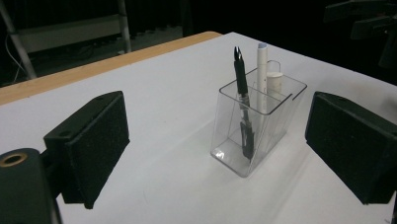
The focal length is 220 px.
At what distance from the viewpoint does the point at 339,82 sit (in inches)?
18.98

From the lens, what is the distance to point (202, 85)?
440mm

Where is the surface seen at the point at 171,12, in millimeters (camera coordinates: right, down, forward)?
(-350, -1290, 2766)

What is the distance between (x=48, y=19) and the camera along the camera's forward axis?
1.77m

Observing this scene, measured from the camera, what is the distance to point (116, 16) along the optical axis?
179.6 cm

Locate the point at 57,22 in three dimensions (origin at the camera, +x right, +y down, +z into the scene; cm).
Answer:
(-120.2, -76.8, 183.3)

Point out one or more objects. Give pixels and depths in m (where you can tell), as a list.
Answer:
- black pen (241, 98)
- white pen (261, 74): 0.278 m

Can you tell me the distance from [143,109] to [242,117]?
0.20m

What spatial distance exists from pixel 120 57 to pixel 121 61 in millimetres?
36

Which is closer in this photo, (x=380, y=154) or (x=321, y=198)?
(x=380, y=154)

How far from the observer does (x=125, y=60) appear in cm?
55.1

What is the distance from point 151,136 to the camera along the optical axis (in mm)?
314

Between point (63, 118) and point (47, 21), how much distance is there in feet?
6.30

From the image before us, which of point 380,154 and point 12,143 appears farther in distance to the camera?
point 12,143

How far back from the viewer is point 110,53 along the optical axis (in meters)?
2.14

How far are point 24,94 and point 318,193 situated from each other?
0.52 meters

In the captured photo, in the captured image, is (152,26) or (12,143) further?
(152,26)

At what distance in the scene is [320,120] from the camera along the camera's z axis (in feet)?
0.29
